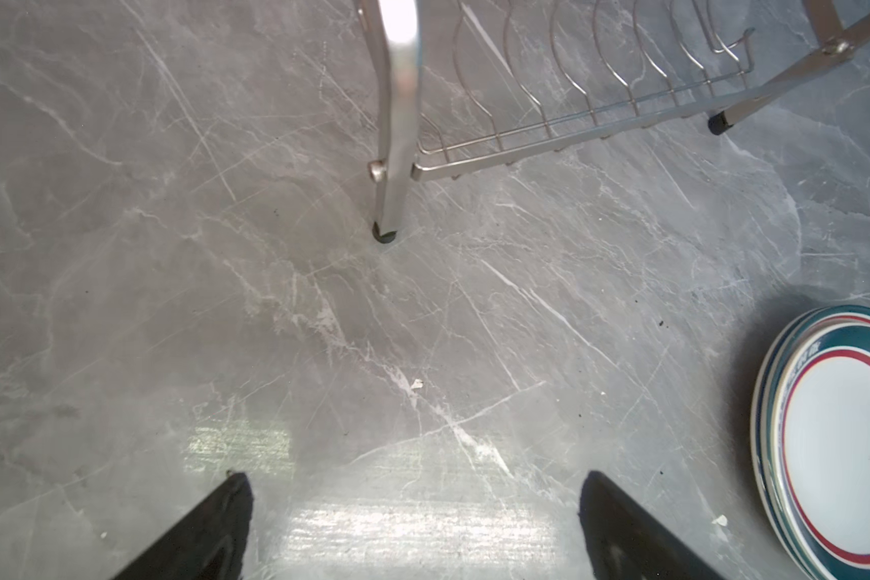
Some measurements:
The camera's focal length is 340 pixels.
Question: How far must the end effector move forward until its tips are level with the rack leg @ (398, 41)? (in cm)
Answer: 5.6

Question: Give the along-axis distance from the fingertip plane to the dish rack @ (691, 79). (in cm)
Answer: 28.5

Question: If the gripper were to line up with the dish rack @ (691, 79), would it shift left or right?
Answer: right

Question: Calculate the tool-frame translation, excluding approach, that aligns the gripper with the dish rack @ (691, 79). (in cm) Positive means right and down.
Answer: 24.6, -11.5

